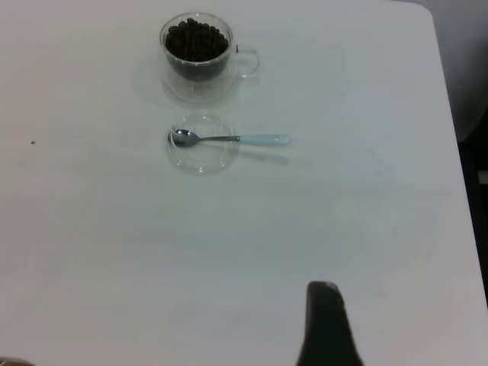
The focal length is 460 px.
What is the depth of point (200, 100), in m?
0.592
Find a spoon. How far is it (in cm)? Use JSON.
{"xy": [184, 137], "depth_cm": 55.3}
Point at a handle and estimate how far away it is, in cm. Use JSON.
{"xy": [273, 140], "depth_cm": 56.4}
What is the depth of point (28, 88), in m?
0.585
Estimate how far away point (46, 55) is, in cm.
61.5
